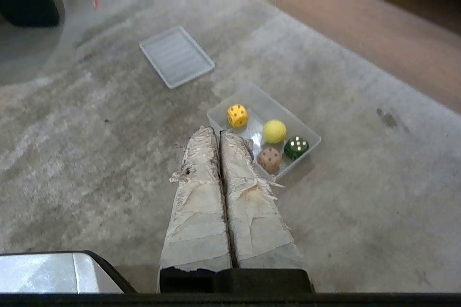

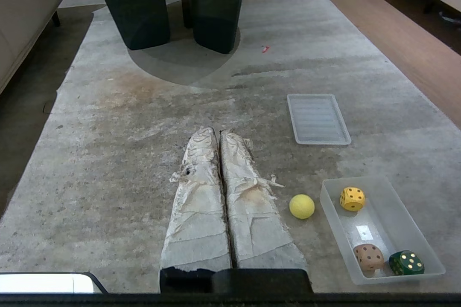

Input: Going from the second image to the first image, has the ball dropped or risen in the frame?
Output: Risen.
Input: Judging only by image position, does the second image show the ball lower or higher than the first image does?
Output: Lower.
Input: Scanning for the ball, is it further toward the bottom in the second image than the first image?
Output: Yes.
